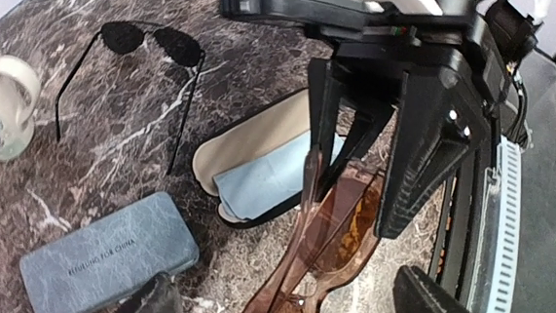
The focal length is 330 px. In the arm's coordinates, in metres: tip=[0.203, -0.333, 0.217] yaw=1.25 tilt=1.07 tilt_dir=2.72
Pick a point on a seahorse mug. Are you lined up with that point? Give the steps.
Seahorse mug: at (4, 110)
Spot straight below the gripper: (264, 303)
Error right in the image: about -0.253 m
Error up in the image: about 0.139 m
Image right, in the arm's axes = (cos(yaw), sin(yaw)) = (cos(1.25), sin(1.25)) = (0.315, 0.949)
Image up, in the arm's axes = (-sin(yaw), cos(yaw)) = (-0.949, 0.315)
Move = error right * image right + error up * image up = -0.253 * (0.315, 0.949) + 0.139 * (-0.949, 0.315) = (-0.212, -0.196) m
Target = tip + move = (0.203, -0.333) + (-0.212, -0.196) = (-0.009, -0.529) m
Length of the move = sqrt((-0.212)^2 + (-0.196)^2) = 0.289 m
Lined up (within 0.02 m)? 0.289 >= 0.02, so no
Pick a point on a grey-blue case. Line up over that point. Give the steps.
Grey-blue case: at (97, 265)
Spot straight below the gripper: (264, 303)
Error right in the image: about -0.126 m
Error up in the image: about 0.024 m
Image right, in the arm's axes = (cos(yaw), sin(yaw)) = (cos(1.25), sin(1.25)) = (0.315, 0.949)
Image up, in the arm's axes = (-sin(yaw), cos(yaw)) = (-0.949, 0.315)
Move = error right * image right + error up * image up = -0.126 * (0.315, 0.949) + 0.024 * (-0.949, 0.315) = (-0.062, -0.112) m
Target = tip + move = (0.203, -0.333) + (-0.062, -0.112) = (0.141, -0.445) m
Length of the move = sqrt((-0.062)^2 + (-0.112)^2) = 0.128 m
Lined up already (within 0.02 m)? 0.128 >= 0.02, so no
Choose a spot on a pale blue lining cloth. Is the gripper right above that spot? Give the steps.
Pale blue lining cloth: at (257, 185)
Spot straight below the gripper: (264, 303)
Error right in the image: about 0.006 m (measured parallel to the ground, though from here the point appears left of the landing spot)
Error up in the image: about 0.120 m
Image right, in the arm's axes = (cos(yaw), sin(yaw)) = (cos(1.25), sin(1.25)) = (0.315, 0.949)
Image up, in the arm's axes = (-sin(yaw), cos(yaw)) = (-0.949, 0.315)
Move = error right * image right + error up * image up = 0.006 * (0.315, 0.949) + 0.120 * (-0.949, 0.315) = (-0.112, 0.043) m
Target = tip + move = (0.203, -0.333) + (-0.112, 0.043) = (0.091, -0.290) m
Length of the move = sqrt((-0.112)^2 + 0.043^2) = 0.120 m
Lined up (within 0.02 m)? 0.120 >= 0.02, so no
